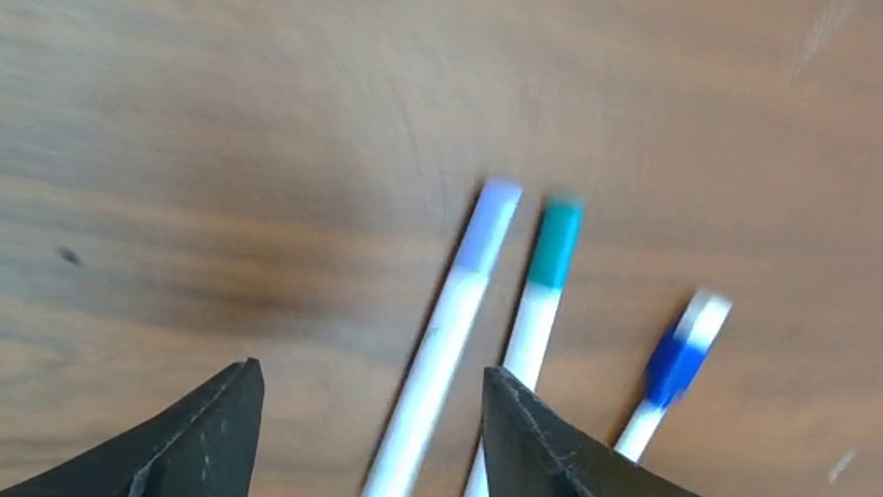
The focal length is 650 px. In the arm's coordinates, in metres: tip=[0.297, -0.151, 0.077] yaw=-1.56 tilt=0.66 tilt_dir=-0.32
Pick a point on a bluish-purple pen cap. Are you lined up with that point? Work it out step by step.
Bluish-purple pen cap: at (499, 196)
Spot straight below the gripper: (327, 309)
Offset right in the image ≈ 0.055 m
Offset up in the image ≈ 0.035 m
Image right, in the arm's axes = (cos(yaw), sin(yaw)) = (cos(-1.56), sin(-1.56)) = (0.011, -1.000)
Image up, in the arm's axes = (-sin(yaw), cos(yaw)) = (1.000, 0.011)
Move = offset right × image right + offset up × image up = 0.055 × (0.011, -1.000) + 0.035 × (1.000, 0.011) = (0.036, -0.055) m
Goal = tip + move = (0.297, -0.151) + (0.036, -0.055) = (0.333, -0.206) m
Distance to move = √(0.036² + (-0.055)²) = 0.066 m
Lined up (within 0.02 m)? 0.066 ≥ 0.02, so no
